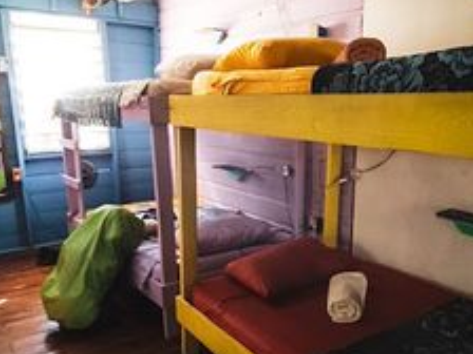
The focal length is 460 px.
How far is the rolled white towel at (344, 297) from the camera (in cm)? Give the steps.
Opposite edges: (347, 271), (347, 324)
True size ≈ 26.2 cm
Apparent size = 324 - 271 = 53 px
Distance = focal length · true size / apparent size = 460 · 26.2 / 53 = 227.4 cm
